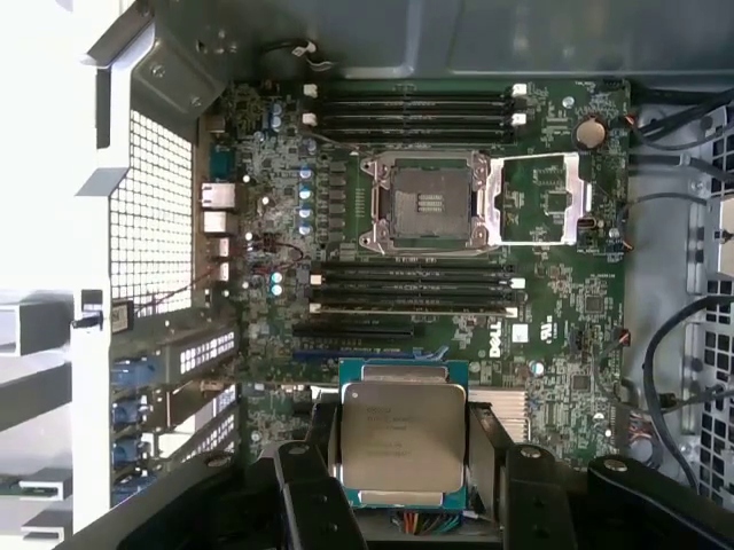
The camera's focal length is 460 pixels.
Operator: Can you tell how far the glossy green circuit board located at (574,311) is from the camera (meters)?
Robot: 0.33 m
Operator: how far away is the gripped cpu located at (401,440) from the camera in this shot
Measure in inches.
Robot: 6 in
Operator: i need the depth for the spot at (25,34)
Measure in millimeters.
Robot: 369 mm
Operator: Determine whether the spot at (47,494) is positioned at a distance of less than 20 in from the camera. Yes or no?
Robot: Yes
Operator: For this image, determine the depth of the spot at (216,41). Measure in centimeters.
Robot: 27 cm
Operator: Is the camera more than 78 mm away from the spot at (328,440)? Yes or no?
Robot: Yes
